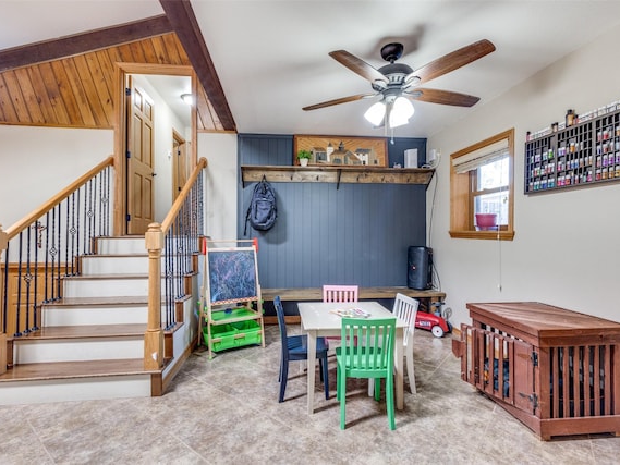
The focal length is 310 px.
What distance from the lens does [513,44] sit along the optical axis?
95.1 inches

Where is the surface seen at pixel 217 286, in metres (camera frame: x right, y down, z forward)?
(-1.03, 0.60, 3.42)

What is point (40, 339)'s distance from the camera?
2.47m

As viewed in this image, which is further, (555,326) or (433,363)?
(433,363)

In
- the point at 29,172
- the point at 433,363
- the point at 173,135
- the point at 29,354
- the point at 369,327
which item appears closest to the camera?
the point at 369,327

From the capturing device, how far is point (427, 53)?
252 centimetres

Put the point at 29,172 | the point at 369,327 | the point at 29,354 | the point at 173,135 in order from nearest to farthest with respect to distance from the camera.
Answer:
the point at 369,327 → the point at 29,354 → the point at 29,172 → the point at 173,135

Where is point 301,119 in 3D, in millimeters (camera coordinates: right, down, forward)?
(-118, -1445, 3982)

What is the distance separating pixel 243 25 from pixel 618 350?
129 inches

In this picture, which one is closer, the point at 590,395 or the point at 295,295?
the point at 590,395

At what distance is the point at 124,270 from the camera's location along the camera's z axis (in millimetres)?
3415

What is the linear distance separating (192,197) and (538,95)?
3.67m

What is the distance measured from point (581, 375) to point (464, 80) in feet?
8.37

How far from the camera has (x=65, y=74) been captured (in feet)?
12.7

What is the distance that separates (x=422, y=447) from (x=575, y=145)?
7.90 ft

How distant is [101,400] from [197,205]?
2344 mm

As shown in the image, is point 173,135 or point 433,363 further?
point 173,135

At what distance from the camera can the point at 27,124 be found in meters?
3.90

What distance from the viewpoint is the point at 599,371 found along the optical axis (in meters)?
2.09

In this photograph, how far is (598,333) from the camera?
80.1 inches

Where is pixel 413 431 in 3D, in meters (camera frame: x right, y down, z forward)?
(0.66, 1.29, 2.04)

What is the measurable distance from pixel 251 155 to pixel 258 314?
234cm

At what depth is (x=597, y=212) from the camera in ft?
7.51
